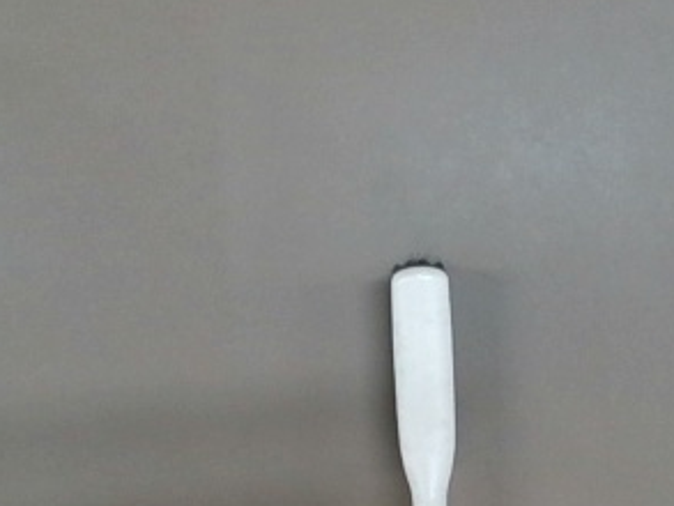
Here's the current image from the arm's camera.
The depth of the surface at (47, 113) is 64.9 cm.
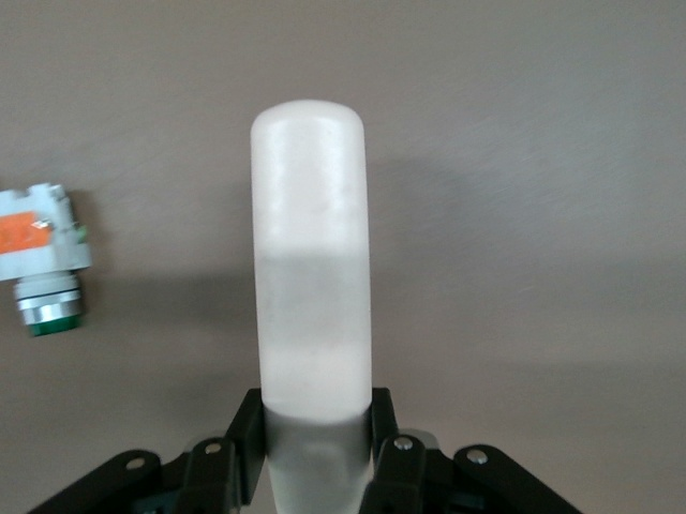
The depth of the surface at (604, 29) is 21.9 cm.
